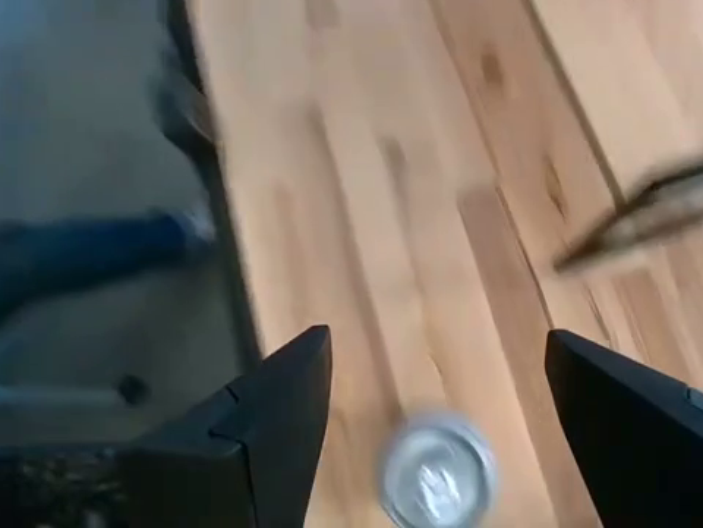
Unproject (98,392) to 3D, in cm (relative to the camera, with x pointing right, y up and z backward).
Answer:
(-62.6, -32.1, -126.0)

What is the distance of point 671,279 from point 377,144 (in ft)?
0.87

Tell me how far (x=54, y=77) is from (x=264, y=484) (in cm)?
178.3

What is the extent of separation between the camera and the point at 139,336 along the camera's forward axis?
4.187ft

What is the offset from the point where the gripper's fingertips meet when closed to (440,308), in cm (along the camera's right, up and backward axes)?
(4.8, -1.7, -26.5)

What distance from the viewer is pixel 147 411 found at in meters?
1.23

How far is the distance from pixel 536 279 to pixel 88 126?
1.47 metres

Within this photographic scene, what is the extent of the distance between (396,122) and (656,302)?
0.26 meters

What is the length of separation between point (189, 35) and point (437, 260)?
12.50 inches

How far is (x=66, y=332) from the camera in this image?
1.30m

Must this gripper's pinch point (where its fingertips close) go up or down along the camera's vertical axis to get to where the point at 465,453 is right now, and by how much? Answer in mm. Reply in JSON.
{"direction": "down", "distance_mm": 78}

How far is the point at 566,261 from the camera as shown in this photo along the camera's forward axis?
362mm

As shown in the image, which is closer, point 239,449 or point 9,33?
point 239,449

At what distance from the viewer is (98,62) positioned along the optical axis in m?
1.50

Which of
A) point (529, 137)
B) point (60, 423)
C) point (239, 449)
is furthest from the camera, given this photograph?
point (60, 423)

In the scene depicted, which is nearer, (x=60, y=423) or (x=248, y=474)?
(x=248, y=474)

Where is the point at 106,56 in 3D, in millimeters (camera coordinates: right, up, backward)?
(-725, 619, -1496)

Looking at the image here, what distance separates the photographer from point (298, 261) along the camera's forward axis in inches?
15.76

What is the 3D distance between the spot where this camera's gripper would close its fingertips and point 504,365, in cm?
27.2

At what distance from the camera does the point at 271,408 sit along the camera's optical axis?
0.229 ft

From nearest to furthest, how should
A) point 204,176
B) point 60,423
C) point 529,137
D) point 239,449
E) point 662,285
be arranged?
point 239,449, point 662,285, point 529,137, point 204,176, point 60,423

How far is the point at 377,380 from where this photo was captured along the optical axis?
369 millimetres

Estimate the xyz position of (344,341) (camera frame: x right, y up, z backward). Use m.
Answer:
(-0.004, -0.061, -0.380)

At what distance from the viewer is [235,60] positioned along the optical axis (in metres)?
0.45

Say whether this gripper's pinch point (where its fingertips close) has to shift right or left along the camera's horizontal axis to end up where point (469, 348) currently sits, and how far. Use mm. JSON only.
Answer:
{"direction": "right", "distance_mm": 69}

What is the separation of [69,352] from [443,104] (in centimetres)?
124.5
